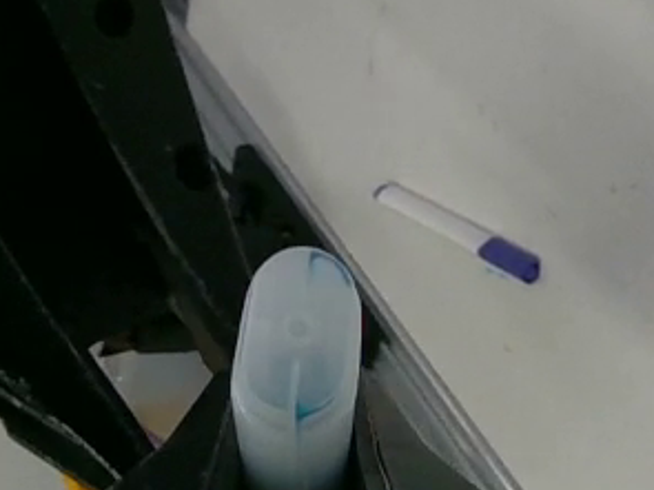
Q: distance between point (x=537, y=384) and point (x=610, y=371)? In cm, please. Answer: Straight line: 4.9 cm.
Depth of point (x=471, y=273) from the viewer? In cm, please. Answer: It's roughly 44.7 cm from the lens.
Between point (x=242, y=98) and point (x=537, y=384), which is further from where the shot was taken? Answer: Point (x=242, y=98).
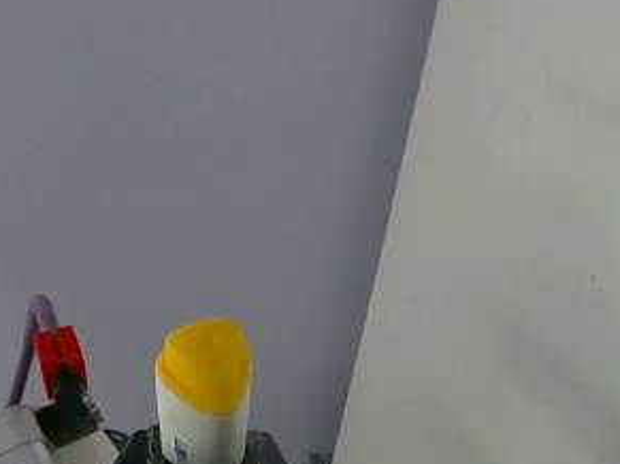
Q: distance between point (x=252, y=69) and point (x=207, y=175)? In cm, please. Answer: Straight line: 9.7 cm.
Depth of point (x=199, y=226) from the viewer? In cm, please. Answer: It's roughly 72.9 cm from the lens.
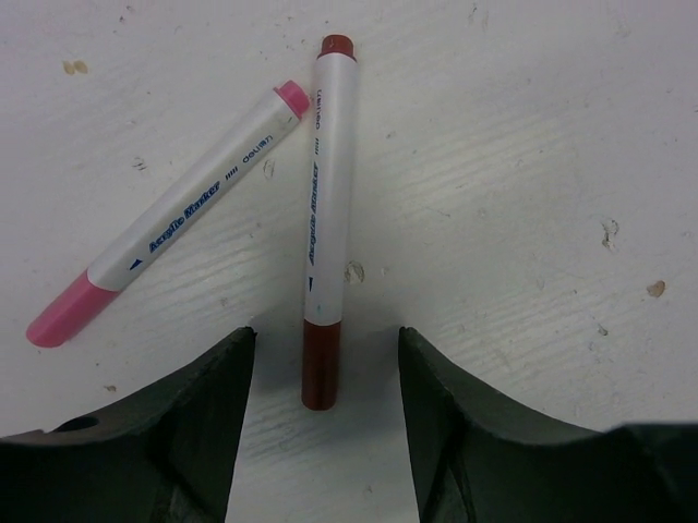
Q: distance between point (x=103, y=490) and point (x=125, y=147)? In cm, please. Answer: Straight line: 12.1 cm.
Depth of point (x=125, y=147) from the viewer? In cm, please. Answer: It's roughly 14.3 cm from the lens.
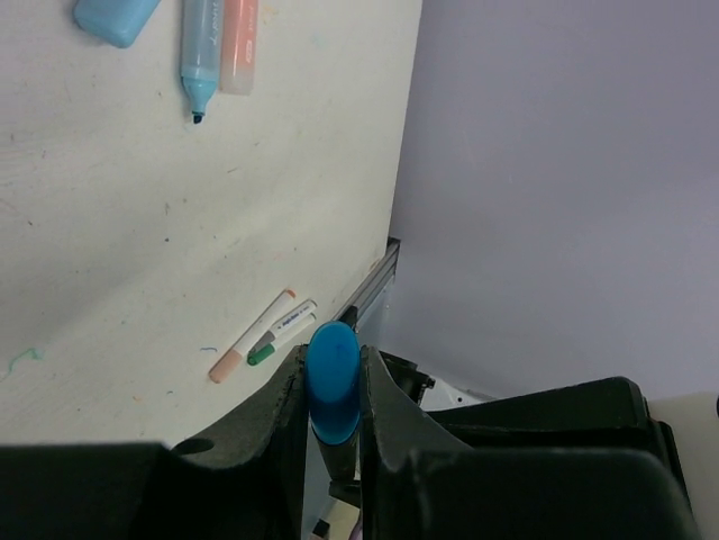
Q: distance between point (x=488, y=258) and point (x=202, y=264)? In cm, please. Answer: Straight line: 55.4 cm.
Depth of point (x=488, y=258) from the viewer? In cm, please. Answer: It's roughly 76.0 cm from the lens.
